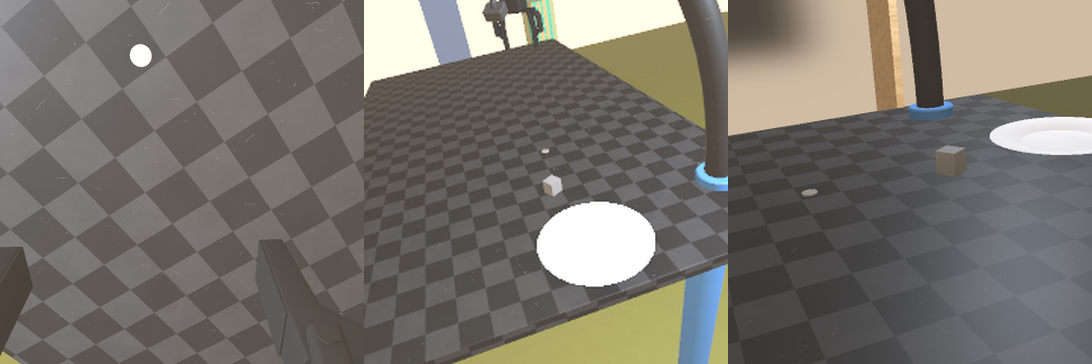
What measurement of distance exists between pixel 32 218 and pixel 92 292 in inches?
5.05

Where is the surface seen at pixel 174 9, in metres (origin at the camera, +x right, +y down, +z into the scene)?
(-0.006, -0.153, 0.326)

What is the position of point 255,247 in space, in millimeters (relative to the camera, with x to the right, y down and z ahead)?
(91, 81, 454)

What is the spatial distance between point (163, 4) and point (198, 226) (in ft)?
0.79

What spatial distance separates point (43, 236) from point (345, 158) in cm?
35.7

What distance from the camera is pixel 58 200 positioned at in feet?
1.36

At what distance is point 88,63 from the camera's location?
0.34 m

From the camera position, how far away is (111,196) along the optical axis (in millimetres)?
414

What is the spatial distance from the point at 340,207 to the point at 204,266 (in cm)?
17.9

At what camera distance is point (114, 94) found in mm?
360

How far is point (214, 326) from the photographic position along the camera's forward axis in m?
0.52

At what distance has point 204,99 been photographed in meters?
0.36

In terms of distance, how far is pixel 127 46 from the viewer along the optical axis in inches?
13.36

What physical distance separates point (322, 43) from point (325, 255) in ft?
0.85

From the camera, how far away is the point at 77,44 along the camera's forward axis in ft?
1.11

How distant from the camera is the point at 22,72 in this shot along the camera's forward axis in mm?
347

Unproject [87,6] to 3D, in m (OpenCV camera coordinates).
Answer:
(-0.082, -0.154, 0.323)
